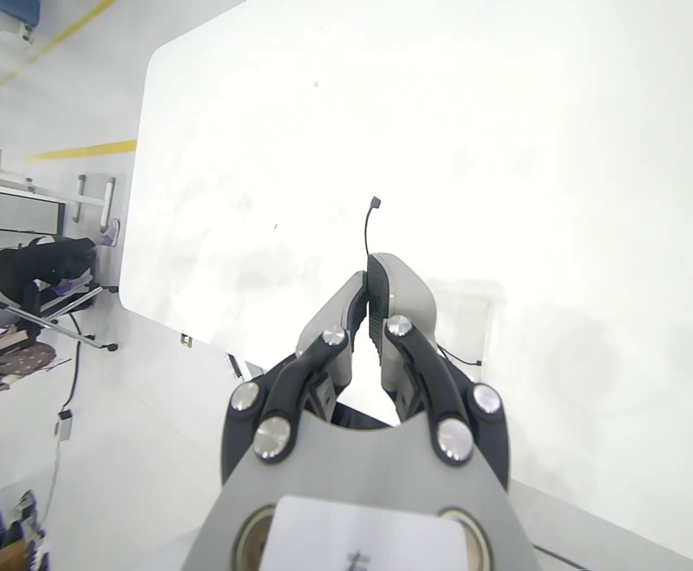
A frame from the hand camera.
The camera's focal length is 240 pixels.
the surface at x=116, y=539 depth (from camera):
183.6 cm
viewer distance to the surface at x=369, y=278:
11.8 cm
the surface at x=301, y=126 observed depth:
34.0 cm
